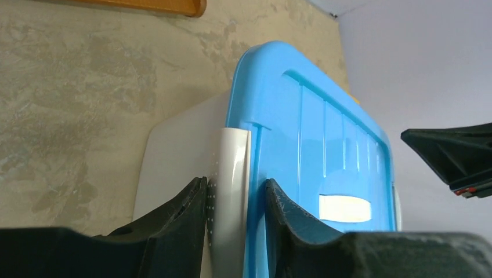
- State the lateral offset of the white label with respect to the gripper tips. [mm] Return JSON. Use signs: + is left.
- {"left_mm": -94}
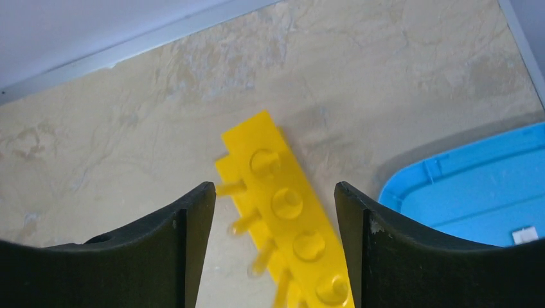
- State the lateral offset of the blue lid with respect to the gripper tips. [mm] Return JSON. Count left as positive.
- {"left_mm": -180}
